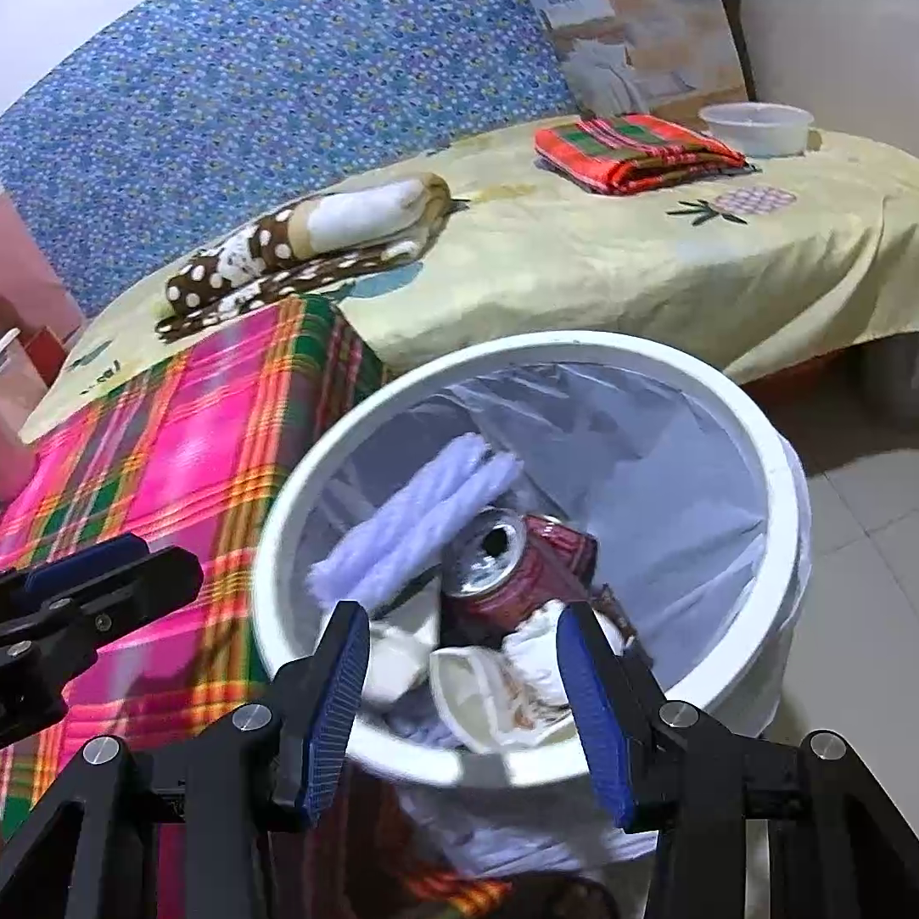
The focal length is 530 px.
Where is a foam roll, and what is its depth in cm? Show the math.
Pixel: (415, 519)
Edges: (389, 497), (439, 554)
Apparent size = √((439 − 389)² + (554 − 497)²) = 76 px
True size ≈ 3.4 cm
Distance from the camera = focal length × true size / apparent size = 530 × 3.4 / 76 = 23.7 cm
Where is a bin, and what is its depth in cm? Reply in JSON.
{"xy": [780, 468], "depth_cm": 18.0}
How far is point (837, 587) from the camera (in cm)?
59.6
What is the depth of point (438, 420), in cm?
31.9
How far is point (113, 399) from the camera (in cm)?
49.1
